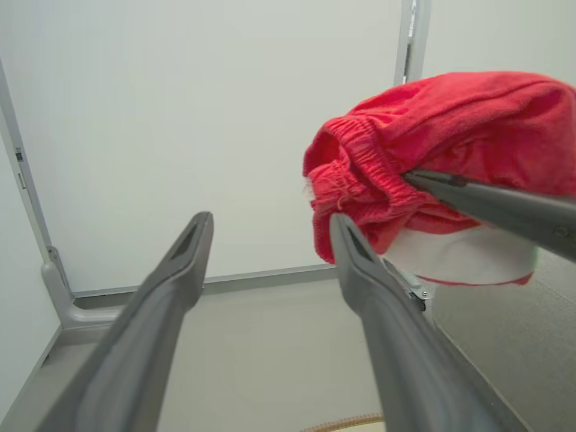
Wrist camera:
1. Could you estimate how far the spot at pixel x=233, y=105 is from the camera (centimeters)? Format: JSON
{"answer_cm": 71.7}
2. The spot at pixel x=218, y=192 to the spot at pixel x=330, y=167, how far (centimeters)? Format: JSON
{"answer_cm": 66.7}
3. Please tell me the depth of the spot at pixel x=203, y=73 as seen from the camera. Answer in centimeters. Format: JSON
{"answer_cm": 66.9}
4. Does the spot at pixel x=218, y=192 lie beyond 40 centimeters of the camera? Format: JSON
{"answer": true}
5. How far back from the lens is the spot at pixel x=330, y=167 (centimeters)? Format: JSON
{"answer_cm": 16.5}
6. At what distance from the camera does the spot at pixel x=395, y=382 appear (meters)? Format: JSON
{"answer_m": 0.064}
